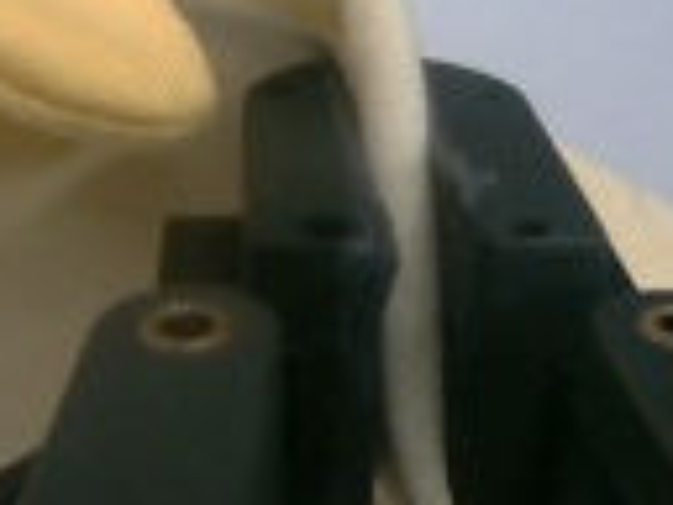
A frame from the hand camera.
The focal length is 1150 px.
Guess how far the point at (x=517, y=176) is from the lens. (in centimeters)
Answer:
Approximately 9.8 centimeters
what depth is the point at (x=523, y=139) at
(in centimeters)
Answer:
Approximately 10.5 centimeters
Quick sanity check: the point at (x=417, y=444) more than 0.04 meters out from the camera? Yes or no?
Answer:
Yes
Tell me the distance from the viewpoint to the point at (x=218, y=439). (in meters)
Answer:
Approximately 0.069 meters
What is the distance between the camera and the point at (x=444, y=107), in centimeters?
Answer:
Approximately 11.0 centimeters
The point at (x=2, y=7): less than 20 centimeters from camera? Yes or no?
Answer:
Yes
